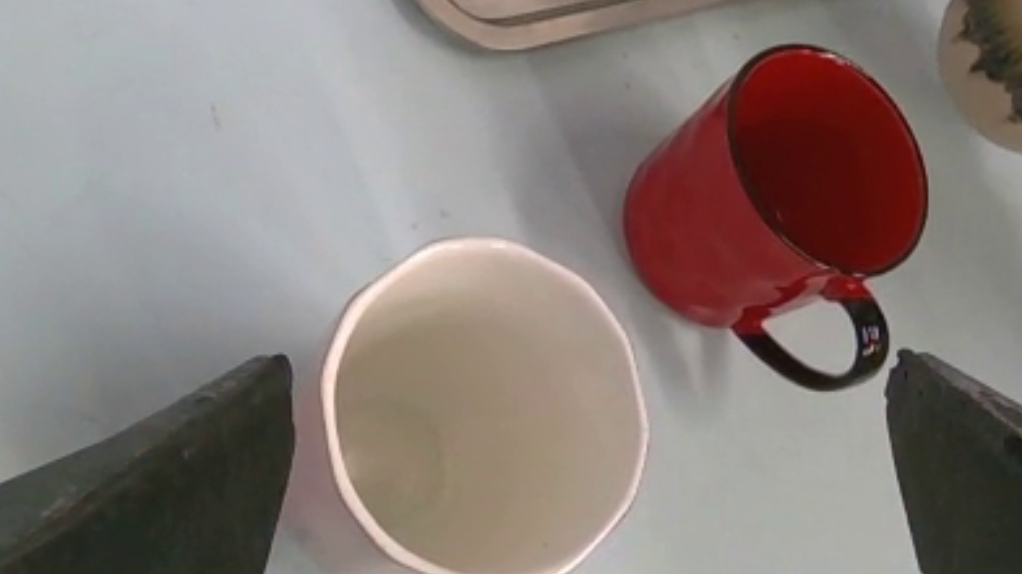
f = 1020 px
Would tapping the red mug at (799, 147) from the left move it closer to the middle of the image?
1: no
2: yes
1

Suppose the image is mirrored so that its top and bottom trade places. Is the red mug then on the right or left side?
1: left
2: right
2

